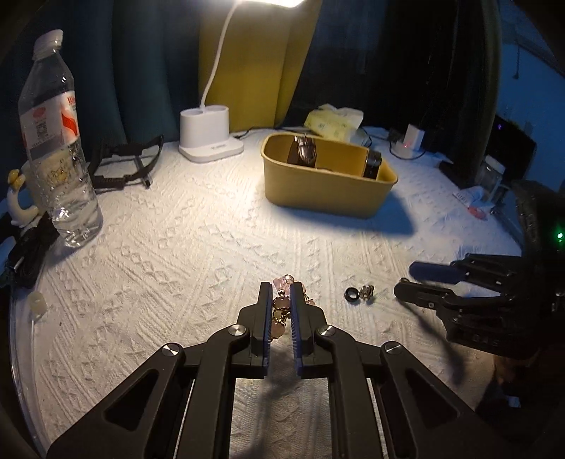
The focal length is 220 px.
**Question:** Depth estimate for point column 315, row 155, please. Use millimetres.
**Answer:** 224 millimetres

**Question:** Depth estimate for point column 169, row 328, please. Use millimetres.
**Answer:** 127 millimetres

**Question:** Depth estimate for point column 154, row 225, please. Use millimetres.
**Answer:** 200 millimetres

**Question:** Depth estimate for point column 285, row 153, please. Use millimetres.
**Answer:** 306 millimetres

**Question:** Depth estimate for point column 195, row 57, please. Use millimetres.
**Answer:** 298 millimetres

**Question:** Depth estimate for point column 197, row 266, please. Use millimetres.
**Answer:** 172 millimetres

